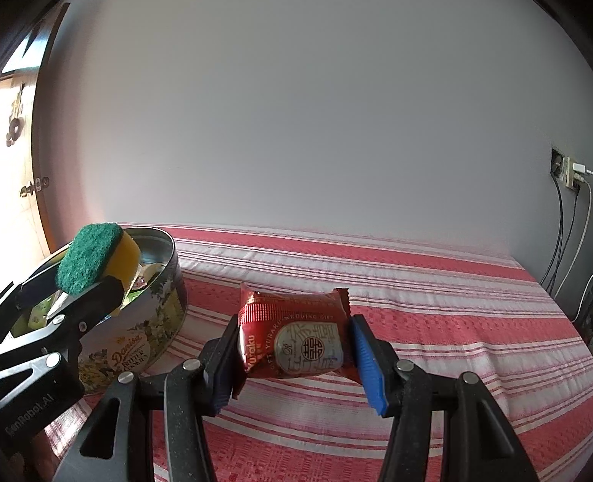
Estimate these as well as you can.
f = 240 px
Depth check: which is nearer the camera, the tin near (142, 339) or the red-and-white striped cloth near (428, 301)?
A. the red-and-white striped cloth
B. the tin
B
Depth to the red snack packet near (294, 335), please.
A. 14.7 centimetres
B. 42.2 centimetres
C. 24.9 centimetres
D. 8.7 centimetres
D
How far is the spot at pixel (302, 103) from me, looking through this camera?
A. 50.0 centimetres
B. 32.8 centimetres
B
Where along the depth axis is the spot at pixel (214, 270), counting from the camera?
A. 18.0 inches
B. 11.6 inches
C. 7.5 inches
B
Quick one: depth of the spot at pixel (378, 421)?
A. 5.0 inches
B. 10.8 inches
A
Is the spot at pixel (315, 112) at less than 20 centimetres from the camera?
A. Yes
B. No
B
